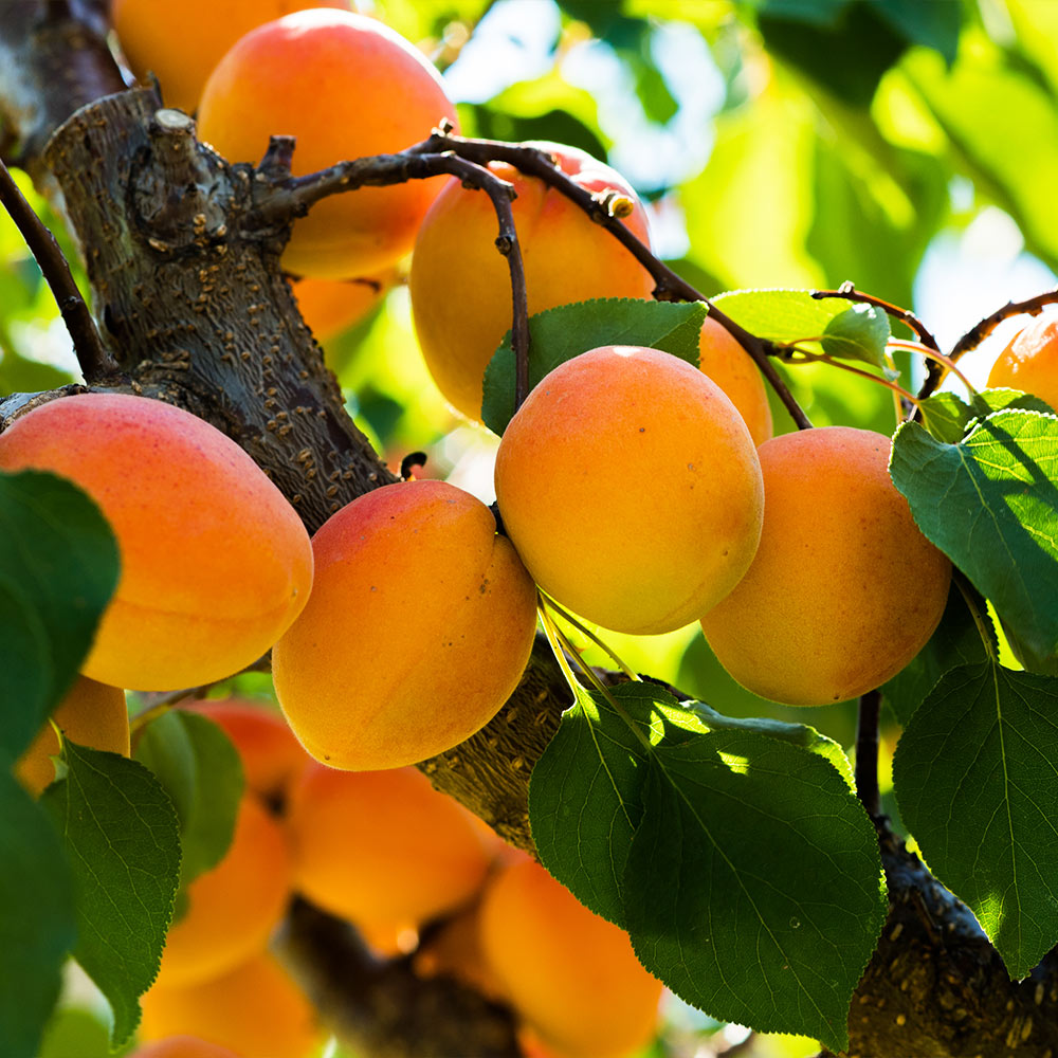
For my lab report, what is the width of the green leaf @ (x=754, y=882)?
5.8 cm.

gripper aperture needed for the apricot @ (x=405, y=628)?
5.2 cm.

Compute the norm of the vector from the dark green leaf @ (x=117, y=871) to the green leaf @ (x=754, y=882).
11.0 cm.

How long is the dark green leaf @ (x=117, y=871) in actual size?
4.8 cm.

